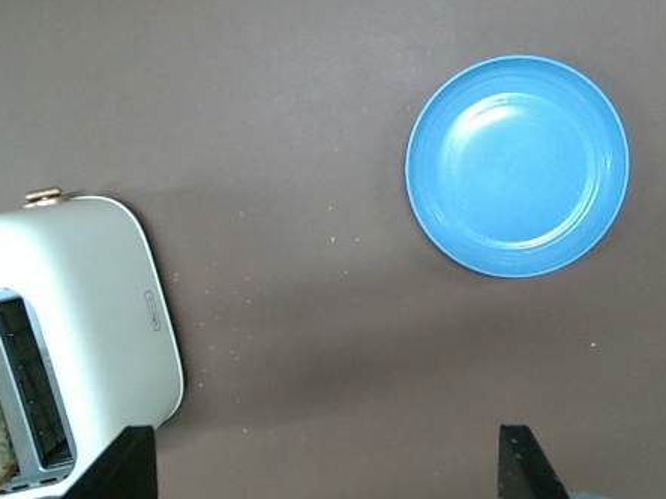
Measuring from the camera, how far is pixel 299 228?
559 millimetres

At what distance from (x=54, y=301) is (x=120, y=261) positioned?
0.088 meters

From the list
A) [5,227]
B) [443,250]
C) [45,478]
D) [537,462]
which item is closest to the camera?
[537,462]

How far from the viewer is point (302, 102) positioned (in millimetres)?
539

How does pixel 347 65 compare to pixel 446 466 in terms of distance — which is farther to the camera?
pixel 446 466

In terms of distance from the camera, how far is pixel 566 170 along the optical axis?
0.515m

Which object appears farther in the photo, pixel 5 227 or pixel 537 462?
pixel 5 227

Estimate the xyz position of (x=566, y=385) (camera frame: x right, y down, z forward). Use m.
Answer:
(0.226, 0.132, 0.557)

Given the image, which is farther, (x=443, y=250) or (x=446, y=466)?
(x=446, y=466)

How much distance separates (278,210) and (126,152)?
0.512ft

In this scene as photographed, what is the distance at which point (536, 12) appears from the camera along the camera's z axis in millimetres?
506

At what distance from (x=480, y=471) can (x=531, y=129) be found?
338 mm

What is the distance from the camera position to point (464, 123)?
0.518 m

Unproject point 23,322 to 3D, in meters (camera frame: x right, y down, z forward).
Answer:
(-0.226, 0.053, 0.440)

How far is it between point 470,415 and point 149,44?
0.471 m

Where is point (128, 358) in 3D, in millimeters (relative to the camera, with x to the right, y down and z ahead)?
(-163, 87, 480)

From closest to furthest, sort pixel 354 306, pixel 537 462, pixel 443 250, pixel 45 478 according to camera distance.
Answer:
1. pixel 537 462
2. pixel 45 478
3. pixel 443 250
4. pixel 354 306

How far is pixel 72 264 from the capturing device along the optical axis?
438 millimetres

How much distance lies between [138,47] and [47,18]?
0.301 ft

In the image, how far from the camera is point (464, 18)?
20.18 inches

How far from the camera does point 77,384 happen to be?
0.430 meters

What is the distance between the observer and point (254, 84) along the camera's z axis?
1.774ft

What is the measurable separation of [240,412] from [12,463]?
20.5 cm
